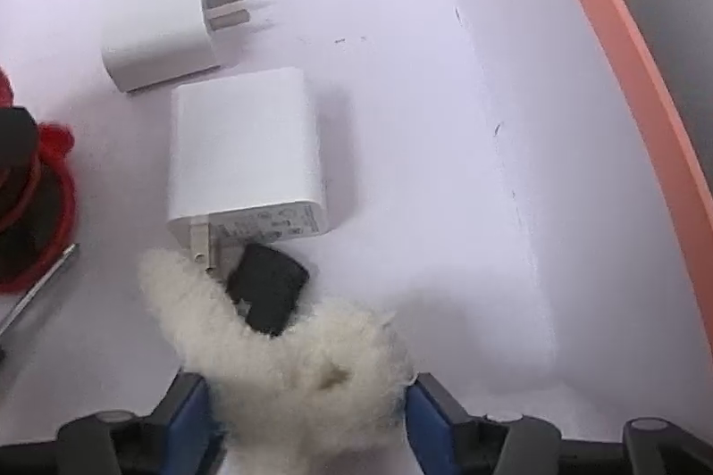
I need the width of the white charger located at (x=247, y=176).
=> 4.8 cm.
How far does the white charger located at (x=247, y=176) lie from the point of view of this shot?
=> 20.3 cm.
